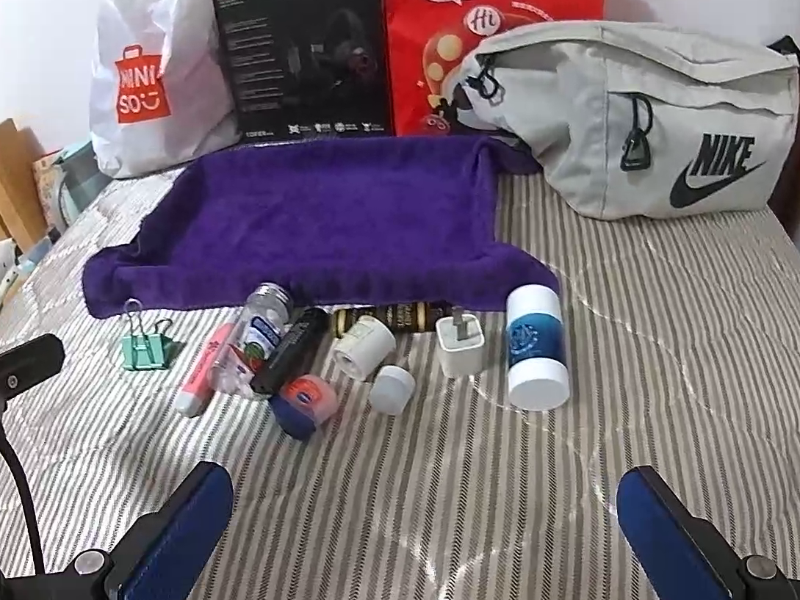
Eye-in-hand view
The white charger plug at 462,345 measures 2.8 cm across.
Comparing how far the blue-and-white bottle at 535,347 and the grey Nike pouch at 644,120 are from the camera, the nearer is the blue-and-white bottle.
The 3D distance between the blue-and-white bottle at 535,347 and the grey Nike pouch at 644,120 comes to 22.7 cm.
